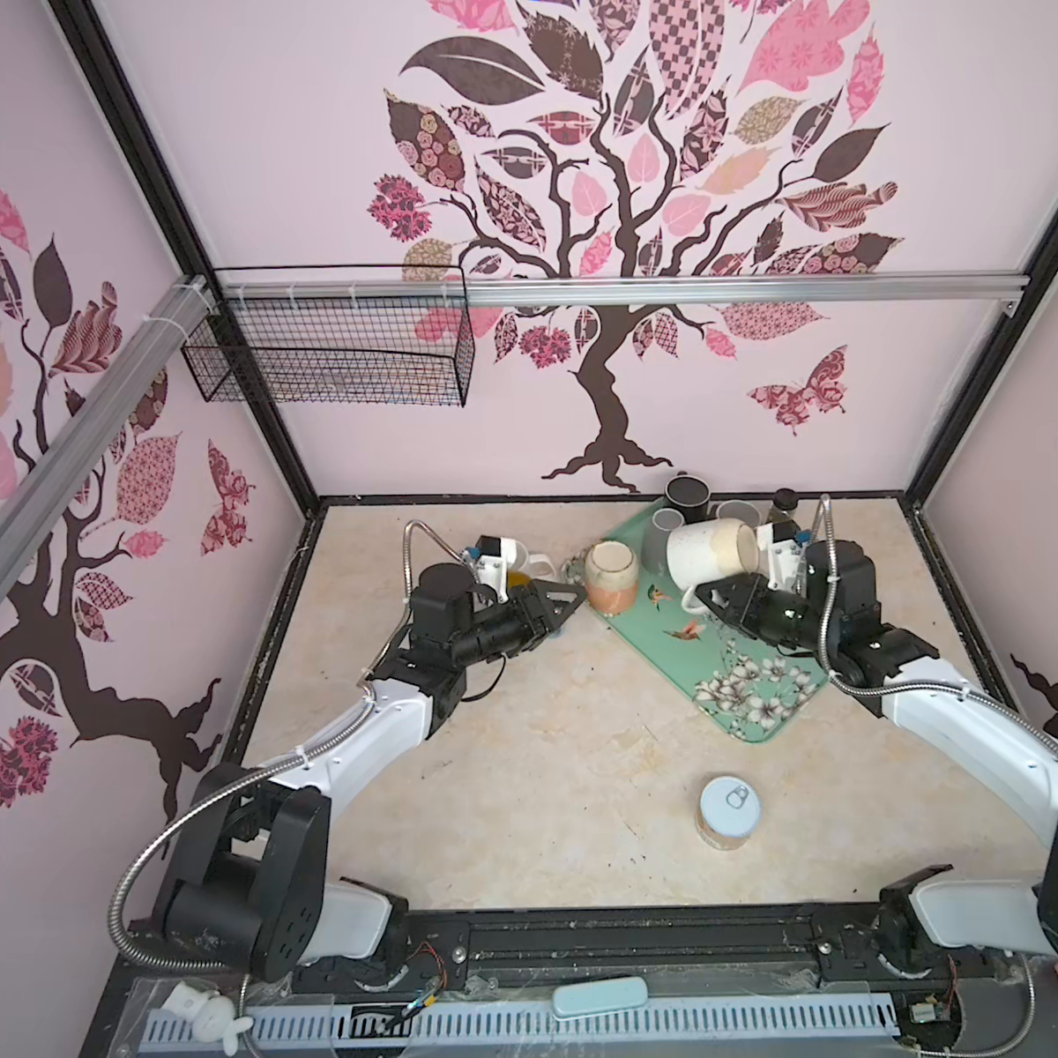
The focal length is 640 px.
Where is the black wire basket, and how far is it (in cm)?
(300, 323), 95.0 cm
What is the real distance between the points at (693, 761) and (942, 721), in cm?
42.3
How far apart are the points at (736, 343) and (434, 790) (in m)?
0.830
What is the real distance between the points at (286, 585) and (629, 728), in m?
0.679
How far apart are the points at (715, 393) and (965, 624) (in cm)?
59.4
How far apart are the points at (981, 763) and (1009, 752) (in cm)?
3.0
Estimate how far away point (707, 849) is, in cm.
83.1
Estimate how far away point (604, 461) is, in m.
1.226
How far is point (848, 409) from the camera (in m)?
1.167
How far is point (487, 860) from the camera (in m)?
0.823
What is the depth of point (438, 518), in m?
1.205
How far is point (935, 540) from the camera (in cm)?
123.7
